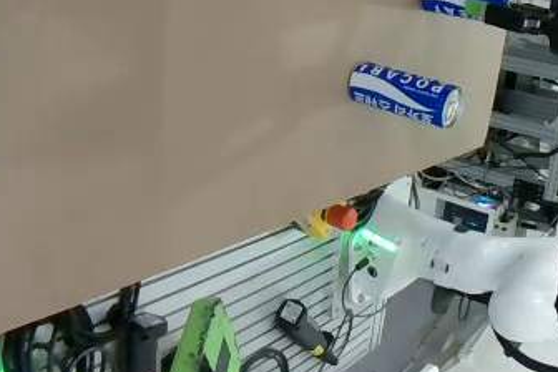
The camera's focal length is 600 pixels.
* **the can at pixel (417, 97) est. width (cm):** 5
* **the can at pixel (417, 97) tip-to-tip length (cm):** 14
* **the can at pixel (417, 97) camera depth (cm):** 68
